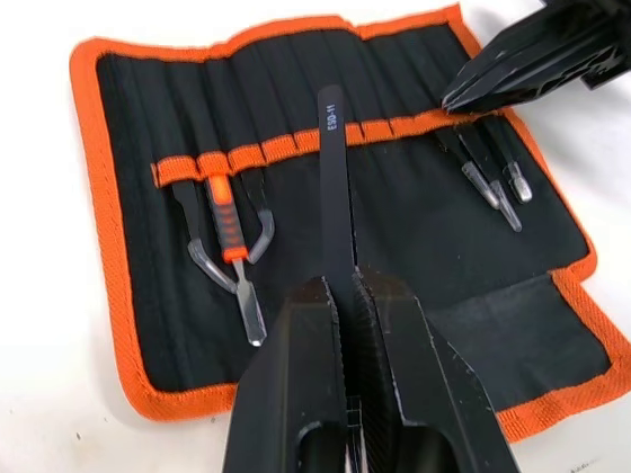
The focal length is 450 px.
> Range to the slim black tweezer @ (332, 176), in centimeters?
11.6 cm, roughly.
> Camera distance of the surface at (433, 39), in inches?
The surface at (433, 39) sits about 9.5 in away.
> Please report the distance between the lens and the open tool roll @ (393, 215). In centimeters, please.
Around 18.9 cm.
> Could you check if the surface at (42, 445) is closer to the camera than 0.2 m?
Yes
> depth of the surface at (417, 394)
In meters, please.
Somewhere near 0.060 m.
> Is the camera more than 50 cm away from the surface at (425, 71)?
No
